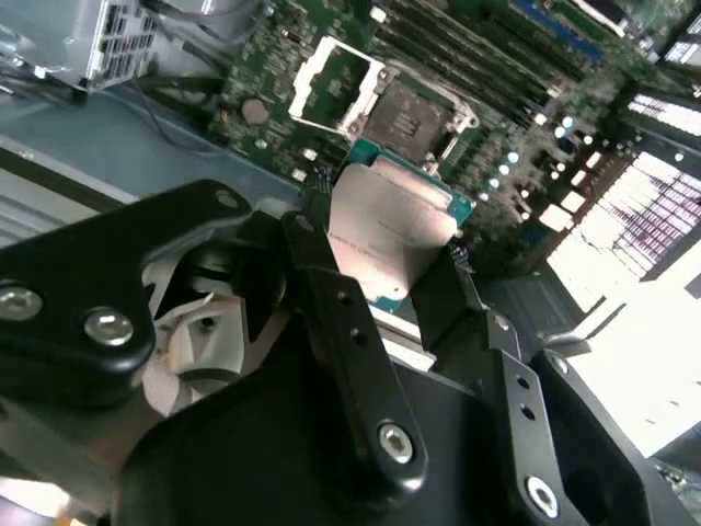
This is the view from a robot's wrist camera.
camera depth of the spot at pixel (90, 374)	5.8 centimeters
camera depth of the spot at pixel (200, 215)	9.5 centimeters
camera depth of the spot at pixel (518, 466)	6.9 centimeters
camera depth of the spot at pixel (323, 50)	29.2 centimeters
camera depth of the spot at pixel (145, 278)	8.0 centimeters
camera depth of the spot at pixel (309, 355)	8.0 centimeters
